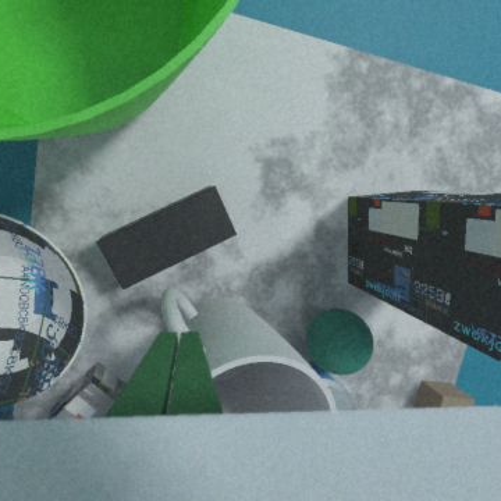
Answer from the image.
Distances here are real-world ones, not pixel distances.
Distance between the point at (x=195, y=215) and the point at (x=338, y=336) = 6.0 inches
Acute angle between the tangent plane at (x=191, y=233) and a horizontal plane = 0 degrees
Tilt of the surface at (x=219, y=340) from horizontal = 87 degrees
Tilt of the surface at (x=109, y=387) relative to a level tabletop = 89 degrees
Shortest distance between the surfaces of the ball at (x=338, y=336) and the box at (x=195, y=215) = 4.2 inches
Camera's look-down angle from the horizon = 72 degrees
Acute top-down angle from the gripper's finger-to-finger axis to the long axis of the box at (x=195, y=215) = 24 degrees
